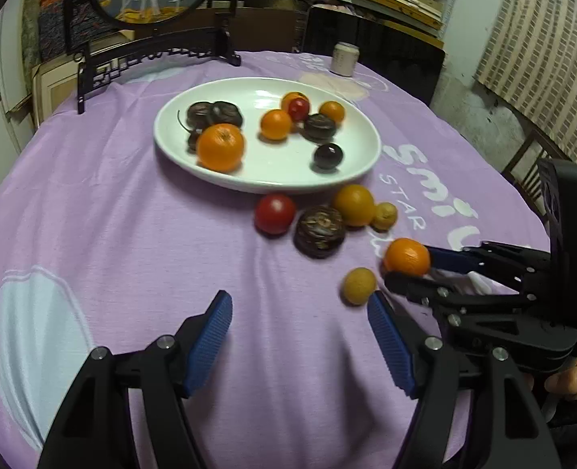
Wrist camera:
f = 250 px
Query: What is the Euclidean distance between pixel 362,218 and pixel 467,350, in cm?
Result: The distance is about 13.0 cm.
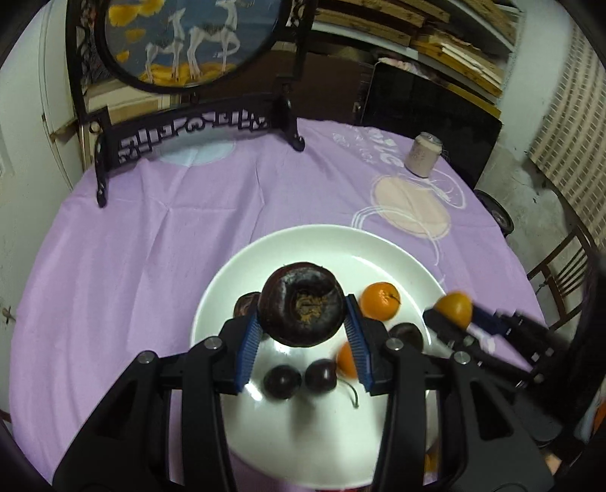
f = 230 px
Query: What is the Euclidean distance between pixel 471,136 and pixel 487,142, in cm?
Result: The distance is about 16.8 cm.
